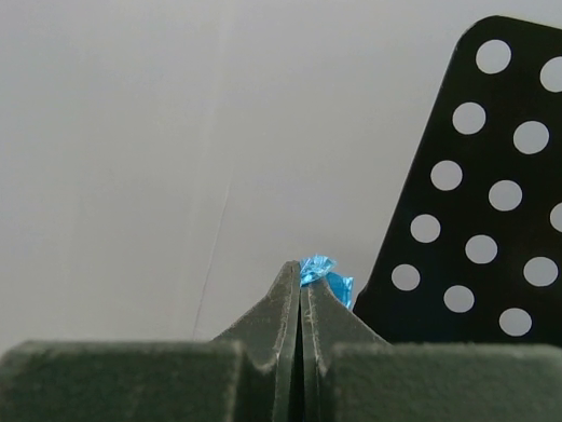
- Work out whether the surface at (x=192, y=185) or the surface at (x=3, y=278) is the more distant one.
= surface at (x=3, y=278)
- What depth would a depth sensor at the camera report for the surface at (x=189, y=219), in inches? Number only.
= 23.4
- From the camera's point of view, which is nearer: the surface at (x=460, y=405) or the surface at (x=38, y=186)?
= surface at (x=460, y=405)
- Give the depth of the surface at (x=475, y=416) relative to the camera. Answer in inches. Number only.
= 1.2
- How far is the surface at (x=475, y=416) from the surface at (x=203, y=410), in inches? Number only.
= 0.8
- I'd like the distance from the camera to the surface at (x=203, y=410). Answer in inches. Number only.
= 1.2
